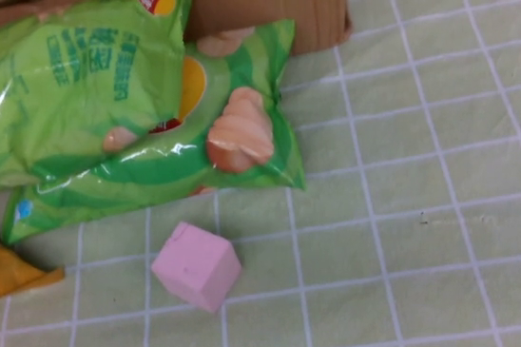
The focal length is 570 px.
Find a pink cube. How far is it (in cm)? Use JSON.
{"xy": [197, 266], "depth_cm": 32.1}
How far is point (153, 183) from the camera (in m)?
0.35
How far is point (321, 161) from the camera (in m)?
0.38
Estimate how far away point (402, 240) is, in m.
0.34
